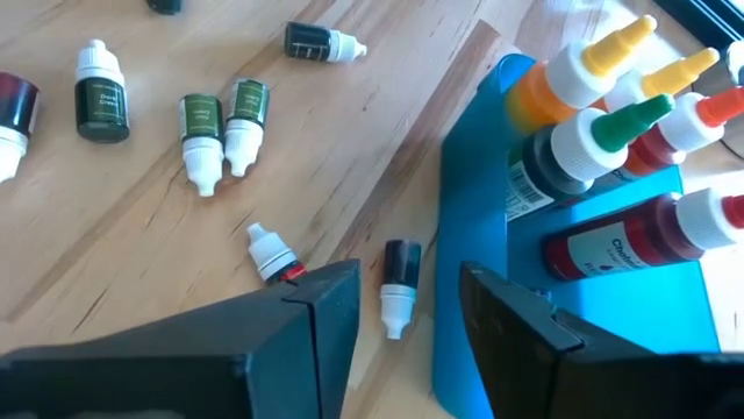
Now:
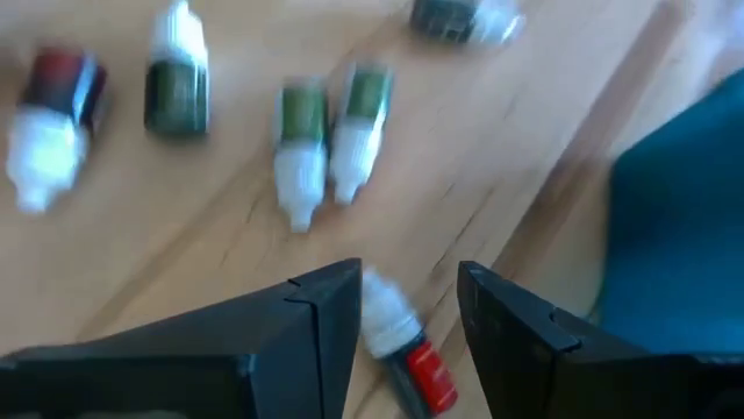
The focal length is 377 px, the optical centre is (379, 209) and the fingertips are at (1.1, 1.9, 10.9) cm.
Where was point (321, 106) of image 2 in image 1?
[216, 110]
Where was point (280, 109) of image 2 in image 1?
[184, 113]
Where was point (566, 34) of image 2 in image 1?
[406, 52]
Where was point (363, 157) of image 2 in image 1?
[249, 144]
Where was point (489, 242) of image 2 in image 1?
[353, 201]
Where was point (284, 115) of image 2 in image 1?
[187, 117]
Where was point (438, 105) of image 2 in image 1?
[308, 107]
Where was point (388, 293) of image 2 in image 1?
[272, 236]
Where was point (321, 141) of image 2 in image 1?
[217, 134]
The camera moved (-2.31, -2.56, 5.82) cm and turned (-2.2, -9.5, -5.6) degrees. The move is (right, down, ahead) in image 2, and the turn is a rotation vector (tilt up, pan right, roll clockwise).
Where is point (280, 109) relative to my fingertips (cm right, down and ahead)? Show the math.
Match in image 1: (184, 113)
Lens distortion: small, but the parallax is too slight for a reliable depth
Depth: about 12.4 cm
Right of the camera = (x - centre x) * depth / focal length = (280 - 379) * 12.4 / 377 = -3.3 cm
Down from the camera = (y - centre y) * depth / focal length = (109 - 209) * 12.4 / 377 = -3.3 cm
From the fingertips = (right, down, depth) - fingertips = (-3.3, -3.3, 12.4) - (1.1, 1.9, 10.9) = (-4.4, -5.2, 1.5) cm
Would closing now pinch that exact spot? no
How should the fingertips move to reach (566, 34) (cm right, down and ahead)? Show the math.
Match in image 1: (406, 52)
Lens distortion: small
Without the rotation = (406, 52) rotated by (2.2, 9.5, 5.6) degrees = (488, 36)
Disparity in x = 488 - 566 = -78 px
Pixels from centre = 488 - 379 = 109 px
Depth = (focal length * move right - pixels from centre * move ahead) / disparity = (377 * (-2.31) - 109 * 5.82) / (-78) = (-870.87 - 634.38) / (-78) = -1505.25 / (-78) = 19.3 cm
Right of the camera = (x - centre x) * depth / focal length = (566 - 379) * 19.3 / 377 = 9.6 cm
Down from the camera = (y - centre y) * depth / focal length = (34 - 209) * 19.3 / 377 = -9.0 cm
From the fingertips = (right, down, depth) - fingertips = (9.6, -9.0, 19.3) - (1.1, 1.9, 10.9) = (8.5, -10.9, 8.4) cm
Would closing now pinch that exact spot? no
